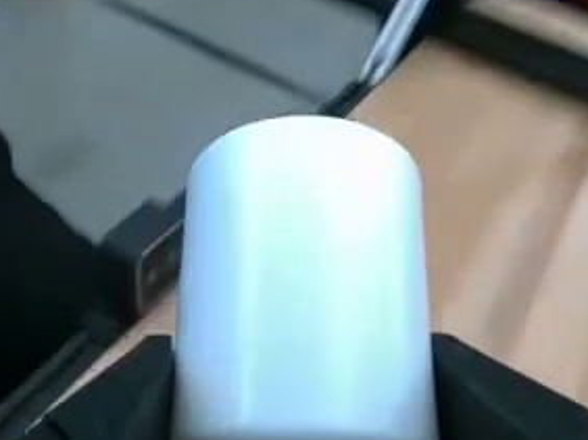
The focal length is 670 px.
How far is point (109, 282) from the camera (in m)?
0.335
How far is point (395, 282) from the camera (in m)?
0.096
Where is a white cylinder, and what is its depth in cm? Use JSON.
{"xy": [305, 428], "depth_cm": 8.3}
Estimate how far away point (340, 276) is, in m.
0.093
